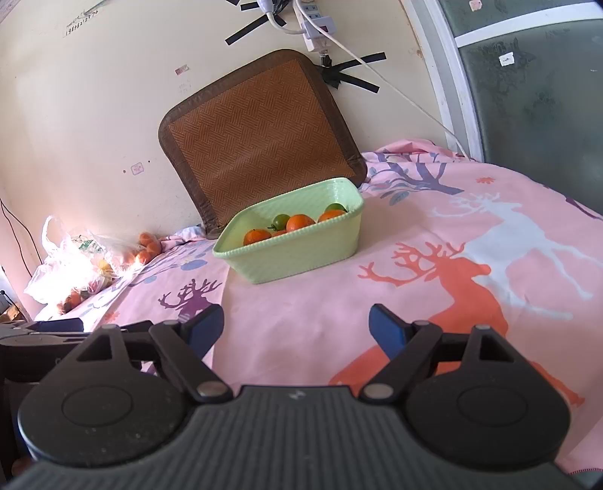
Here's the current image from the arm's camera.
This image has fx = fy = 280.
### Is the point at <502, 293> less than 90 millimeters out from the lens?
No.

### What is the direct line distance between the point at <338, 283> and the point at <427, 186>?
~244 millimeters.

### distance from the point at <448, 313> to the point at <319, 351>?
~97 millimeters.

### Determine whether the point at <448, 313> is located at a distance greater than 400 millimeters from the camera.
No.

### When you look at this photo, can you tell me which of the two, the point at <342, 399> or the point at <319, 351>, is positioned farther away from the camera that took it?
The point at <319, 351>.

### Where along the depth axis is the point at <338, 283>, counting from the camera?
~252 millimeters.

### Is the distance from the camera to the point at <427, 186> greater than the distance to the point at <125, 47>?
No.

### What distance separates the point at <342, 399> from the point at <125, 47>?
~765 millimeters.

